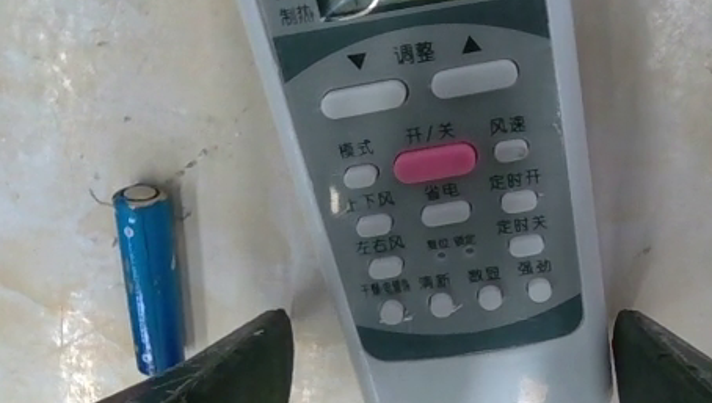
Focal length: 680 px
I'd like the distance from the camera to the surface at x=207, y=193. (in mm) Digits only. -> 148
Depth to the surface at x=160, y=226, please. (in mm) Digits only. -> 145
What's the distance to the surface at x=593, y=311 from the camera position? (in mm) Digits only. -> 127
The surface at x=68, y=373 is how far from the camera? (in mm) Digits only. -> 174
Given the surface at x=386, y=353 and the surface at x=82, y=377, return the one closer to the camera. -> surface at x=386, y=353
What's the z-distance of the surface at x=77, y=207 from the camera? (in mm) Digits only. -> 154
